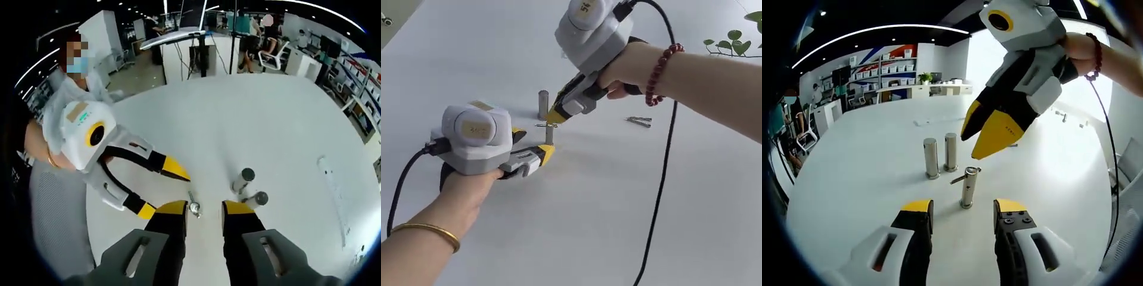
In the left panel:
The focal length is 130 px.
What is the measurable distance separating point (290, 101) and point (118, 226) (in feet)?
1.976

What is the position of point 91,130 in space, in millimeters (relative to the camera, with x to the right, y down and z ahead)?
(-94, -13, 81)

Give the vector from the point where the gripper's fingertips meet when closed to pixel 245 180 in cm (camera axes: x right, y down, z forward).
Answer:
(5.6, -1.8, 2.2)

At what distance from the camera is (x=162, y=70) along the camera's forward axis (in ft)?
7.387

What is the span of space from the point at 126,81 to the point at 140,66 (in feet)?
2.866

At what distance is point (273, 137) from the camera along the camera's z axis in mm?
259

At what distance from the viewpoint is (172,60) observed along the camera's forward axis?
4.872ft

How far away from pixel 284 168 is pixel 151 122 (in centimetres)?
33.3

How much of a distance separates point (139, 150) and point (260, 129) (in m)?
0.259

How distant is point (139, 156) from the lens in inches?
5.92

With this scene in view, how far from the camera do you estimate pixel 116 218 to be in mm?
172

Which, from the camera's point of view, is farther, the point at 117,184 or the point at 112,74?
the point at 112,74

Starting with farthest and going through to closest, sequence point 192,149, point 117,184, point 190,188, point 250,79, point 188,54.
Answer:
point 188,54
point 250,79
point 192,149
point 190,188
point 117,184

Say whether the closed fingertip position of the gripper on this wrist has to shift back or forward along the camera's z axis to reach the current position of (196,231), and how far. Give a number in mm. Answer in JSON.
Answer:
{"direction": "forward", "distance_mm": 39}

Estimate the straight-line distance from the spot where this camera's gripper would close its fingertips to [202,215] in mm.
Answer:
75

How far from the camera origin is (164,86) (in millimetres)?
412

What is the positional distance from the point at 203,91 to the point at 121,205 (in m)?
0.372

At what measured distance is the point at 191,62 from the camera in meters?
1.633

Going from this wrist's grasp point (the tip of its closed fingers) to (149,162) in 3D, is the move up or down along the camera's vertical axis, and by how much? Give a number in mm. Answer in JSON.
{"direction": "up", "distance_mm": 40}

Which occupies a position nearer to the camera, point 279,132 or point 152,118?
point 279,132

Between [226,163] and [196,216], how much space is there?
109mm

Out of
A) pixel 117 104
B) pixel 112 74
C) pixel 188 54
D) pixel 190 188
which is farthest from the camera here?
pixel 112 74

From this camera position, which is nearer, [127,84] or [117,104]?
[117,104]

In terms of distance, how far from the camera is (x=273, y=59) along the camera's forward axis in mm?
1431

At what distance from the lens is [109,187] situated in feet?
0.375

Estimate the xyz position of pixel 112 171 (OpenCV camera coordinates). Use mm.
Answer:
(-192, 58, 231)

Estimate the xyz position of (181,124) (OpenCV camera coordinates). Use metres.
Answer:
(-0.038, -0.048, 0.294)
